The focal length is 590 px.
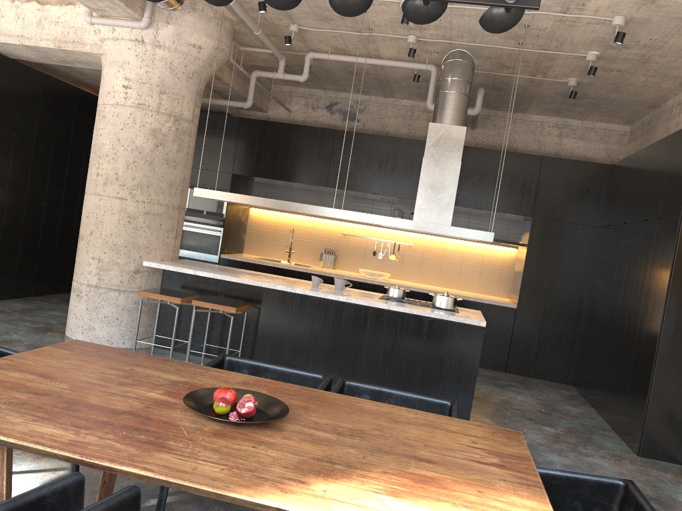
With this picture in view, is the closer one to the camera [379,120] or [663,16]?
[663,16]

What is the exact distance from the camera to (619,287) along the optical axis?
21.8ft

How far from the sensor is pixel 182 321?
6.40 meters

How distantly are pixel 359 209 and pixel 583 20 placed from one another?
4.79 meters

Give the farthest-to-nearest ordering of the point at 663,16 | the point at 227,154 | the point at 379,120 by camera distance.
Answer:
the point at 379,120 → the point at 227,154 → the point at 663,16

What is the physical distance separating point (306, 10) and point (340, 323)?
3260 millimetres

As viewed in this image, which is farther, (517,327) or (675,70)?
(517,327)

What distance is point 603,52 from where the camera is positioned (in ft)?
19.8

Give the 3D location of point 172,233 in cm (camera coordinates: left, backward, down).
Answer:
(185, -648, -24)

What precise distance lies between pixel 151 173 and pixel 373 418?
173 inches

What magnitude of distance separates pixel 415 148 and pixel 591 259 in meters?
2.82

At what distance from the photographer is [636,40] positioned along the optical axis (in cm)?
558

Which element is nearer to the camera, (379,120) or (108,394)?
(108,394)

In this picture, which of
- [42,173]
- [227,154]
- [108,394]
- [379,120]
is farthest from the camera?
[379,120]

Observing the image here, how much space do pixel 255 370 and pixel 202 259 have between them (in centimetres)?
569

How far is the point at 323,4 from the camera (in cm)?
594

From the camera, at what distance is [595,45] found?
19.3 ft

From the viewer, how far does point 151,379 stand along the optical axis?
2739 millimetres

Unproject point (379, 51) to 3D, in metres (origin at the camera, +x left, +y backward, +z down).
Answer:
(-0.46, -7.14, -2.47)

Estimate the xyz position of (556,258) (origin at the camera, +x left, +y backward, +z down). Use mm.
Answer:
(-2921, -8007, 41)

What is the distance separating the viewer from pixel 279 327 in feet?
19.2

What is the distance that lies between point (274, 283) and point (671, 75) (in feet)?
15.8

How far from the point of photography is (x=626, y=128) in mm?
8792
